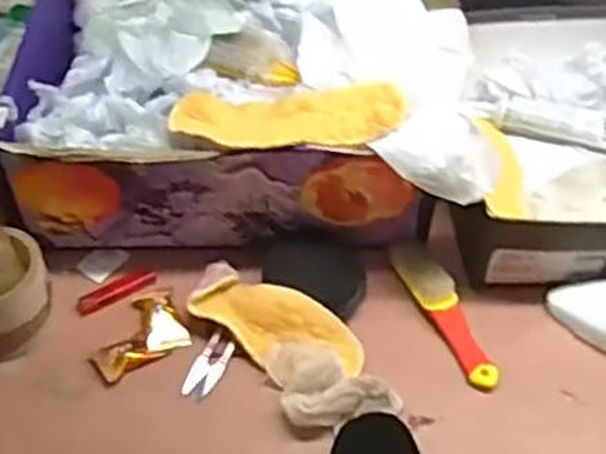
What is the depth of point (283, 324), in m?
0.713
